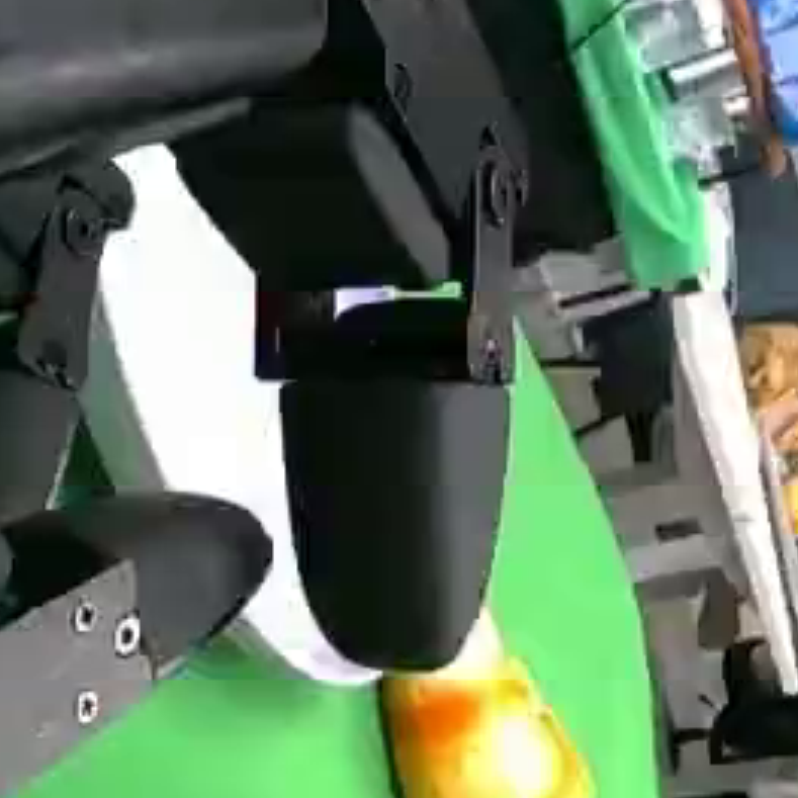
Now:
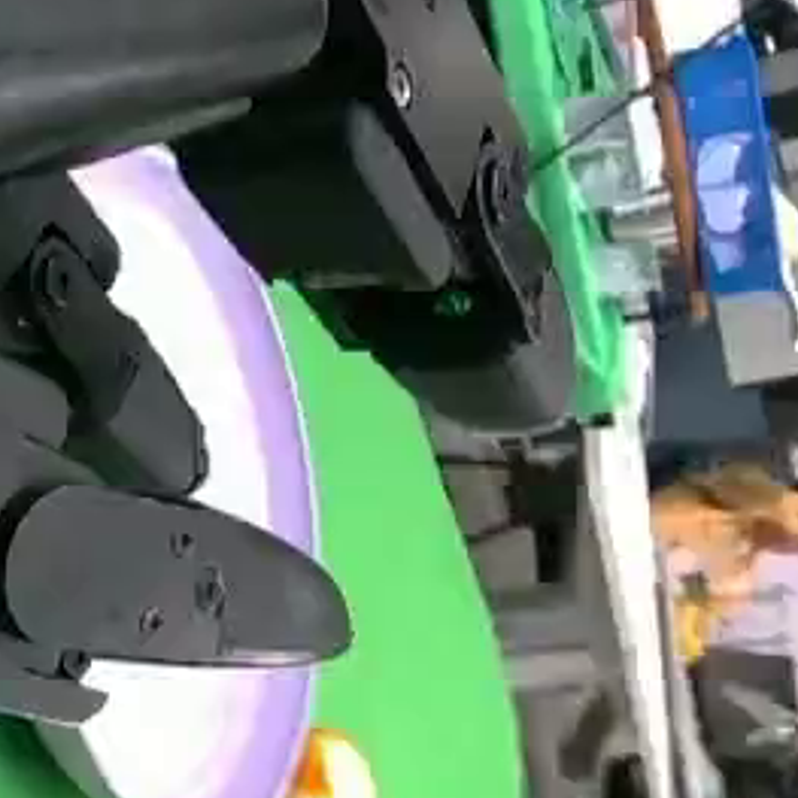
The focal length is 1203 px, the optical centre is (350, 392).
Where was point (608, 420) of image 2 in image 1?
[695, 285]
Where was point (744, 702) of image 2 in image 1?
out of view
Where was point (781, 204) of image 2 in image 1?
out of view
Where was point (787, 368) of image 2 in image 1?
out of view
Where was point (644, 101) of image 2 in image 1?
out of view
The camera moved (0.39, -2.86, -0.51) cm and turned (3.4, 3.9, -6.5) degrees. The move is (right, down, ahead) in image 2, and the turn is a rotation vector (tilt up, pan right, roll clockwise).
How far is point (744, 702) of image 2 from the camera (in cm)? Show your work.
Same point in image 1: out of view, so can't triangulate
Depth by eye ≈ 259.6 cm
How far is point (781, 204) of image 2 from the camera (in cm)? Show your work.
Same point in image 1: out of view, so can't triangulate
Depth by eye ≈ 110.3 cm
